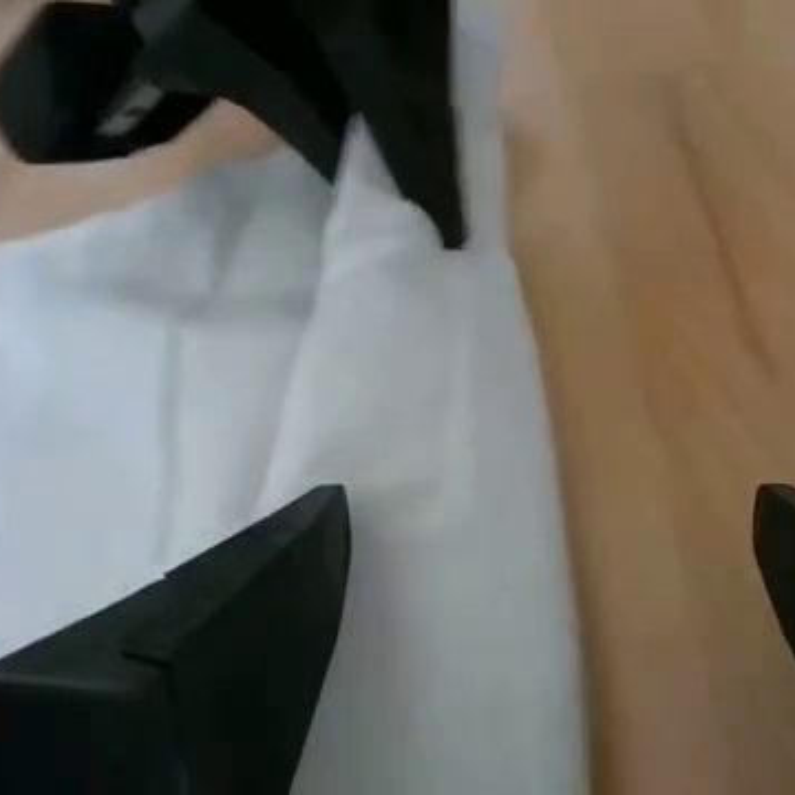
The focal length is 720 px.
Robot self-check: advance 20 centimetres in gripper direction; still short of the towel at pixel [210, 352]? no
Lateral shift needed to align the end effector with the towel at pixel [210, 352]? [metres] From here, 0.086 metres left.
